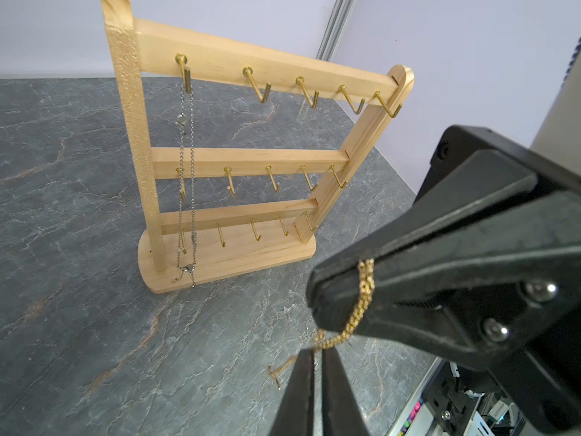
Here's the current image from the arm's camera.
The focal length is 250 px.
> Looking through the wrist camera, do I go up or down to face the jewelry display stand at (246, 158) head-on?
Up
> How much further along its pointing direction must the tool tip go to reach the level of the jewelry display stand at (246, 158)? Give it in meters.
0.176 metres
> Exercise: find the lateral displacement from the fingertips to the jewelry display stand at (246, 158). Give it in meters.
Left by 0.063 metres
